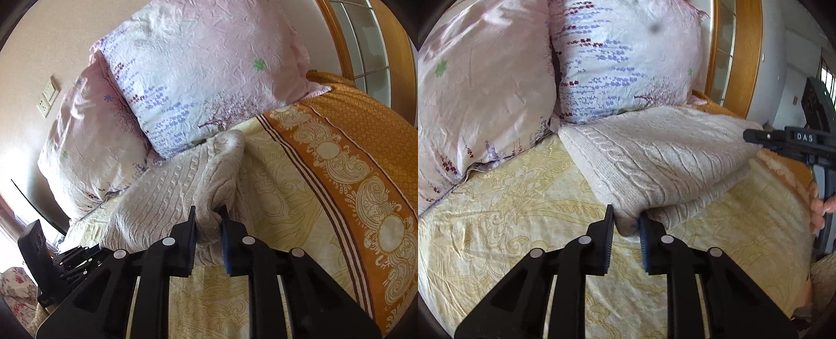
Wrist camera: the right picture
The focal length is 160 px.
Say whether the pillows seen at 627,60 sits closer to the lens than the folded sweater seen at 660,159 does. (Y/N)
N
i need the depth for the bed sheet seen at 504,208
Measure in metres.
0.158
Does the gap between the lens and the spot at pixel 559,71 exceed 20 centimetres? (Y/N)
Y
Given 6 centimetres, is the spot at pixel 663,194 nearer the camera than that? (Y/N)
N
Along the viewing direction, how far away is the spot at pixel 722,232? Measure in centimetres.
14.8
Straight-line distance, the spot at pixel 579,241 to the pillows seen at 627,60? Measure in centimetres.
31.8
